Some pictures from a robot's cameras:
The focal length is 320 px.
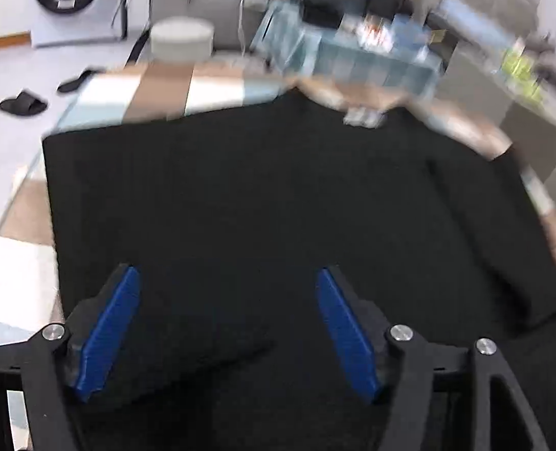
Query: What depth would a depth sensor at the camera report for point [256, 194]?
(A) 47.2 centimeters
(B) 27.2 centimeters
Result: B
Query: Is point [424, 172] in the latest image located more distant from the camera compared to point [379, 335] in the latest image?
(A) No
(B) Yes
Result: B
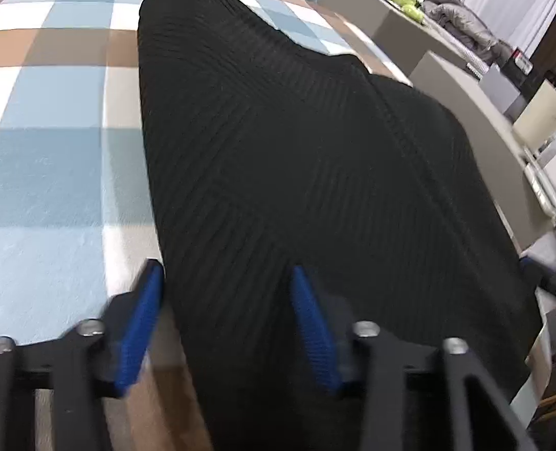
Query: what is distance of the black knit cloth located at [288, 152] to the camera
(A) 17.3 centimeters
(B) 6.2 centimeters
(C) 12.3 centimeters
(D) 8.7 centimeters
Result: A
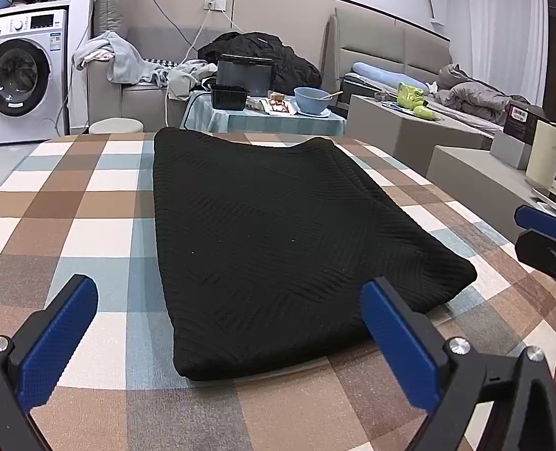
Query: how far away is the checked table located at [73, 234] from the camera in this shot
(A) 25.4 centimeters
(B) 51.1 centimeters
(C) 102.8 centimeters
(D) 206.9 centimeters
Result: A
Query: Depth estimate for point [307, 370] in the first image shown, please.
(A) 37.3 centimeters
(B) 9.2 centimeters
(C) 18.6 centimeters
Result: C
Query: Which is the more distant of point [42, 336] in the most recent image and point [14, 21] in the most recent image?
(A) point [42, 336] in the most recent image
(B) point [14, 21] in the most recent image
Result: B
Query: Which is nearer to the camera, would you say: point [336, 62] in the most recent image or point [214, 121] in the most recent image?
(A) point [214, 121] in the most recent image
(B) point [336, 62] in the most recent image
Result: A
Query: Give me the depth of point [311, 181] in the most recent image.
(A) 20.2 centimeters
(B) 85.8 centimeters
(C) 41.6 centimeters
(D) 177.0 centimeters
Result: C
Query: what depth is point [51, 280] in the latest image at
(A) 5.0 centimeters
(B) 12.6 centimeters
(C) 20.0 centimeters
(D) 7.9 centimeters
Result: C
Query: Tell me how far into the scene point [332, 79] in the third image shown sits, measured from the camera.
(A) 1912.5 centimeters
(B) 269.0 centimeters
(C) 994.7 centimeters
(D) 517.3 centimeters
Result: B
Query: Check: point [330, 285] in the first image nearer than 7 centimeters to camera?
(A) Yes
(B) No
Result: B
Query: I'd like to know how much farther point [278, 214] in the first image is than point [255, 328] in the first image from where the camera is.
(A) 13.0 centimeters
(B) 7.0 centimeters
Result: B
